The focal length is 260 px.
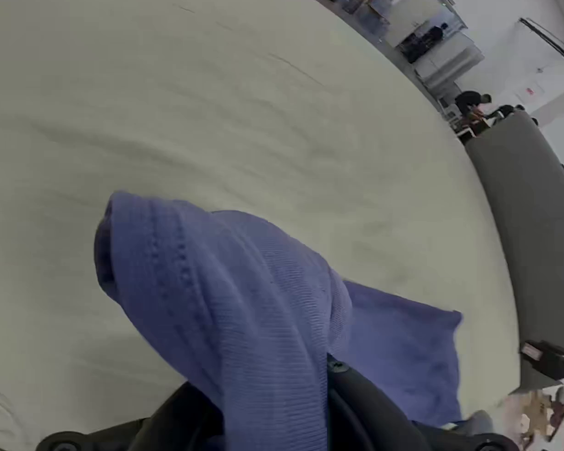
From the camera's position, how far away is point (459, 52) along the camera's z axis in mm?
4377

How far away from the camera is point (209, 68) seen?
0.287 meters

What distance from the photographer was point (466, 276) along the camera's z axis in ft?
1.709

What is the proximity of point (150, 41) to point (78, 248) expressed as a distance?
27.4cm

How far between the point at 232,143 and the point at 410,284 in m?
0.307

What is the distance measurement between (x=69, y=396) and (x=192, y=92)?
0.975 ft

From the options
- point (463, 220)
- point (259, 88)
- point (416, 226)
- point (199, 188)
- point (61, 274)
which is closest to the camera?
point (61, 274)

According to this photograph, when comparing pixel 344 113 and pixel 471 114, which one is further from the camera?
pixel 471 114

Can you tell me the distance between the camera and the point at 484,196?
1141mm

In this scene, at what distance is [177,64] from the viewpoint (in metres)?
0.260

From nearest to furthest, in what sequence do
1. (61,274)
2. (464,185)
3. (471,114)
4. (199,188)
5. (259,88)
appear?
(61,274)
(199,188)
(259,88)
(464,185)
(471,114)

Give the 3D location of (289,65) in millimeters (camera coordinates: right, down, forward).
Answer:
(14, -284, 410)

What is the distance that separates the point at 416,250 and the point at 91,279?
0.435 m

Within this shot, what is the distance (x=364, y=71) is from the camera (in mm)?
677

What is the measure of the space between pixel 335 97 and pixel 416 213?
0.871ft

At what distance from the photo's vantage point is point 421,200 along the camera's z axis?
49.5 centimetres

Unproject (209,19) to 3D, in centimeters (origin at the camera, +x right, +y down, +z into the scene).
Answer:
(-11.9, -35.1, 34.4)

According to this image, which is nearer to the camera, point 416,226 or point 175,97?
point 175,97

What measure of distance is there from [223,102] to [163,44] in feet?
0.410

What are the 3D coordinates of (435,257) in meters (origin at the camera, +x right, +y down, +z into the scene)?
(0.291, 0.057, 0.440)

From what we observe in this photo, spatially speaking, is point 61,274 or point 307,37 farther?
point 307,37

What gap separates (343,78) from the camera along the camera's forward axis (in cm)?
53.2

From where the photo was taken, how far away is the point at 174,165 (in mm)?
209
